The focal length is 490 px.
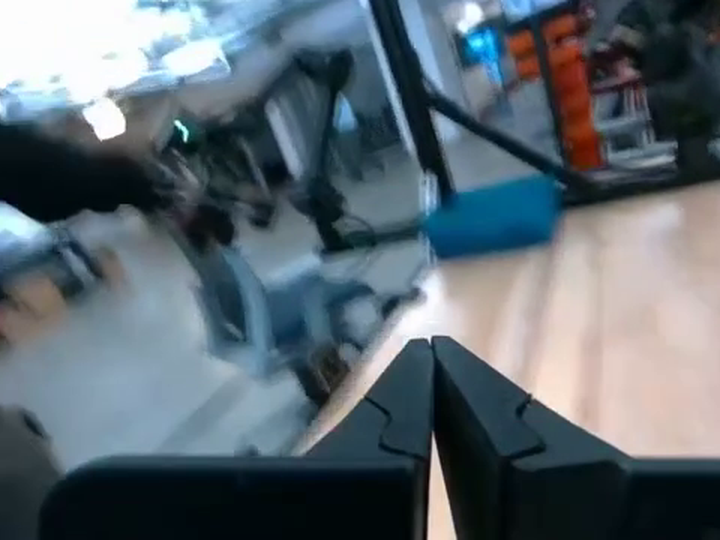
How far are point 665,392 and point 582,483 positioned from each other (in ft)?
1.140

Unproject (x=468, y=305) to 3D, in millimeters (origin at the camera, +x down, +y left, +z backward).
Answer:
(40, -125, -548)

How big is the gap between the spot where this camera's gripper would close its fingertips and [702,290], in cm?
41.9

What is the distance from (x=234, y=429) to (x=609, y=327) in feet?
6.038

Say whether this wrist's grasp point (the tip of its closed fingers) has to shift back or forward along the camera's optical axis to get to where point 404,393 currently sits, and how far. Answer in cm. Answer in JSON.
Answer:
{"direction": "back", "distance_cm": 3.4}

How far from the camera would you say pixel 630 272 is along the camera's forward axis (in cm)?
48.7

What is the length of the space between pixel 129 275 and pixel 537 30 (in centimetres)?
398.0

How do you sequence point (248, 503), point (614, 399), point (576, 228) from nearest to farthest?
point (248, 503) < point (614, 399) < point (576, 228)

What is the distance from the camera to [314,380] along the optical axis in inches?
18.34

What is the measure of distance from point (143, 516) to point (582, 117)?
113.64 inches

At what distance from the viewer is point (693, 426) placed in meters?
0.287

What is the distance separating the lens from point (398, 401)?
0.072 m

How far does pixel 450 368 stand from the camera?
0.085 metres

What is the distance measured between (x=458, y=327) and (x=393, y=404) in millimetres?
451

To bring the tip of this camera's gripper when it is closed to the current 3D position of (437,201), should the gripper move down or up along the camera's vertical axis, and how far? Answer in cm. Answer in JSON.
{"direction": "up", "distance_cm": 13.1}

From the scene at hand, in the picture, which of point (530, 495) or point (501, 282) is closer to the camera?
point (530, 495)

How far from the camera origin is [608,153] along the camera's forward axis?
2.161 meters

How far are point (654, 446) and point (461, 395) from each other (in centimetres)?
28.0

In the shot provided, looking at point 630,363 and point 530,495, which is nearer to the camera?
point 530,495

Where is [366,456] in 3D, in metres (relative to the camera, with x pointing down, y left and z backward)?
(0.022, -0.001, -0.056)

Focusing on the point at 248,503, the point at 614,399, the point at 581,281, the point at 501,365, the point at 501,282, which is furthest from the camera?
the point at 501,282

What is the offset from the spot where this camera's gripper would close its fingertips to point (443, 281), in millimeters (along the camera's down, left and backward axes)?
(-4, -96, -531)

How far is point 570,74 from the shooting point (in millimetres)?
2481

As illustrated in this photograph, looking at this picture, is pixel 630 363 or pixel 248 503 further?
pixel 630 363

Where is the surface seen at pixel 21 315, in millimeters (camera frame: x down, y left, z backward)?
(364, 2683, -3918)

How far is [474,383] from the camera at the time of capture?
0.078 metres

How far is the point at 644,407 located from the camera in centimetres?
31.6
